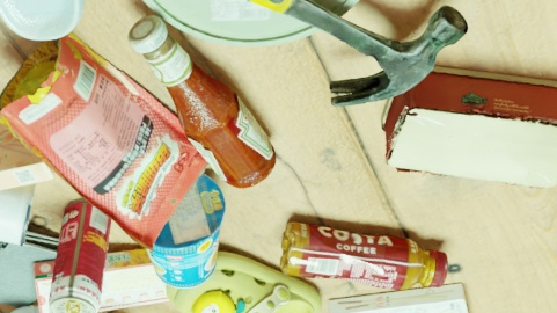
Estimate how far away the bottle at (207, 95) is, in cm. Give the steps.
Endpoints: (135, 22), (266, 178)
True size ≈ 18.7 cm
Size in the image = √((266 - 135)² + (178 - 22)²) = 204 px
Focal length ≈ 1060 px
Depth = focal length × true size / size in the image = 1060 × 18.7 / 204 = 97.2 cm
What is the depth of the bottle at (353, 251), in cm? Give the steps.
Endpoints: (281, 246), (447, 272)
True size ≈ 18.0 cm
Size in the image = √((447 - 281)² + (272 - 246)²) = 168 px
Depth = focal length × true size / size in the image = 1060 × 18.0 / 168 = 113.6 cm
